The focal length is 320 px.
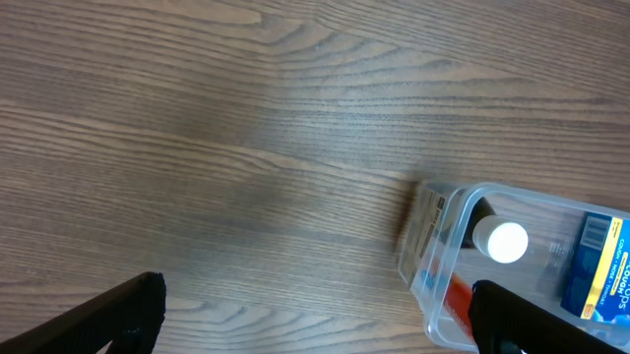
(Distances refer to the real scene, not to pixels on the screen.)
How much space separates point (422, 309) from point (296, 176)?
6.31 inches

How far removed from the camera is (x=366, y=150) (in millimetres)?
317

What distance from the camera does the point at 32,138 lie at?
280mm

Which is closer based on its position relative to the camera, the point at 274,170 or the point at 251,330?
the point at 274,170

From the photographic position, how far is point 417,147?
0.322 metres

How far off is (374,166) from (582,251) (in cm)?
25.1

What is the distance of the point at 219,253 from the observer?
0.315 meters

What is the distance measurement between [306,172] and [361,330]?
0.185m

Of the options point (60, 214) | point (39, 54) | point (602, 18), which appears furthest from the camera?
point (602, 18)

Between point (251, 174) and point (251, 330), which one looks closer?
point (251, 174)

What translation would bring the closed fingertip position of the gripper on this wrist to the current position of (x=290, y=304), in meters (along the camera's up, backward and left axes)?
(-0.098, -0.237, 0.026)

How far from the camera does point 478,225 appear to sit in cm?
23.1

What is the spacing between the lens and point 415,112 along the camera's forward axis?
12.46 inches

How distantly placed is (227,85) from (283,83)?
5.0cm

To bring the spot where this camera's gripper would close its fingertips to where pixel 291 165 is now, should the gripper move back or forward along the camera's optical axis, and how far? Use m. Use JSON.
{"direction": "forward", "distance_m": 0.215}

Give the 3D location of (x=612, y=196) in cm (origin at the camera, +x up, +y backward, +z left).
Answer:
(-2.1, -35.8, -33.4)

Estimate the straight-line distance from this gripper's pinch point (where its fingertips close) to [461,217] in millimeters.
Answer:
170

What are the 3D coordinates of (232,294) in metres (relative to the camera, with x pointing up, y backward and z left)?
(-0.118, -0.324, 0.085)

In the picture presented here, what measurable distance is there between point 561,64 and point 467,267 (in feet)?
0.770

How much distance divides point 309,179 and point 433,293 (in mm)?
148

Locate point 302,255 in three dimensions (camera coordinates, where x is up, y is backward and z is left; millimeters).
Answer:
(-79, -326, 15)

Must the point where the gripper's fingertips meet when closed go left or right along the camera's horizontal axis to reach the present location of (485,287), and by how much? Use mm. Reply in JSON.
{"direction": "right", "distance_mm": 48}

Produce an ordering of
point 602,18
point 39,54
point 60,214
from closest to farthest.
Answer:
point 39,54, point 60,214, point 602,18

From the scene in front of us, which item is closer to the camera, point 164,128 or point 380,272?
point 164,128

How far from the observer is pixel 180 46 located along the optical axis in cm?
28.3

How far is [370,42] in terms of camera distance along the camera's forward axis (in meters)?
0.301

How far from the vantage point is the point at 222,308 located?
325mm
